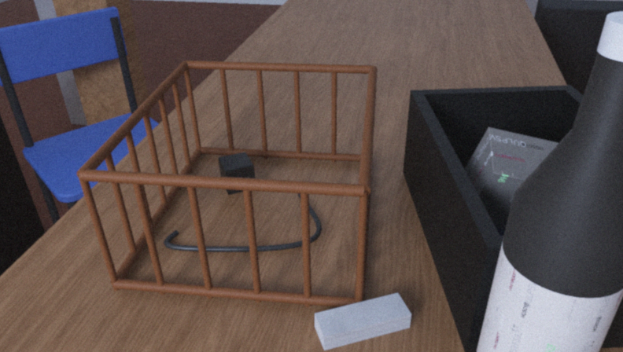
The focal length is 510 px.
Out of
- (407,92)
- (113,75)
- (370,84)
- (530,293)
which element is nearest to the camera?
(530,293)

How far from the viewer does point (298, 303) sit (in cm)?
49.5

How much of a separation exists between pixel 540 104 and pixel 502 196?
0.202 m

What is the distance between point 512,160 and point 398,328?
192 millimetres

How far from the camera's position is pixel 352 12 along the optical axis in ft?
4.545

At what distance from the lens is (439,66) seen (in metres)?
1.037

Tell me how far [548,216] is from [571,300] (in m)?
0.055

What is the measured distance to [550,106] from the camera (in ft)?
2.103

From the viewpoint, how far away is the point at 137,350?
45.8 cm

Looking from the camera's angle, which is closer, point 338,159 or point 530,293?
point 530,293

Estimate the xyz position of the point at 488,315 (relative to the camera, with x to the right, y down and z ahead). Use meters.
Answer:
(0.127, 0.100, 0.366)

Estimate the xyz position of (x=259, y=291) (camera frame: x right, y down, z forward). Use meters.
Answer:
(-0.051, 0.112, 0.497)

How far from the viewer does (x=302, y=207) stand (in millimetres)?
435

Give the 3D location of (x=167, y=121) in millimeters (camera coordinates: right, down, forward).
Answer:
(-175, -66, 622)

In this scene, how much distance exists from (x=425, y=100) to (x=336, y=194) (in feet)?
0.810

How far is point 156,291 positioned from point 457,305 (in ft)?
0.956

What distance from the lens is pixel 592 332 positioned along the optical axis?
31.8 centimetres

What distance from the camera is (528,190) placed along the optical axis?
30.9 cm

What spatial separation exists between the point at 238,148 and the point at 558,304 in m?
0.515

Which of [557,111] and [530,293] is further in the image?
[557,111]

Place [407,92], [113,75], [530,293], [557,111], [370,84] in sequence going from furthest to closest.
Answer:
1. [113,75]
2. [407,92]
3. [557,111]
4. [370,84]
5. [530,293]

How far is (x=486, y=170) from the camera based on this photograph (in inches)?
19.62
